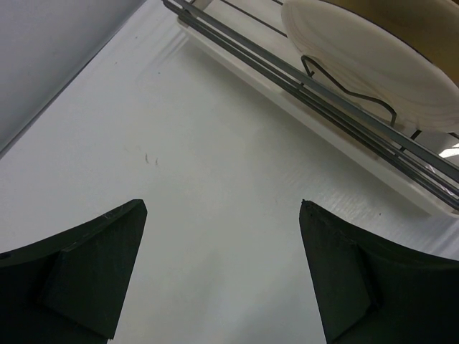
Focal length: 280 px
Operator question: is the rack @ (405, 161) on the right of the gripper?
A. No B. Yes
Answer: B
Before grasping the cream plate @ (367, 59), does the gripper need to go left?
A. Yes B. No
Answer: B
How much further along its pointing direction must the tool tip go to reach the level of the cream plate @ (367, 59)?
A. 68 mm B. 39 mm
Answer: A
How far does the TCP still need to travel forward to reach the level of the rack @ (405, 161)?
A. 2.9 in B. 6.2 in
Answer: A
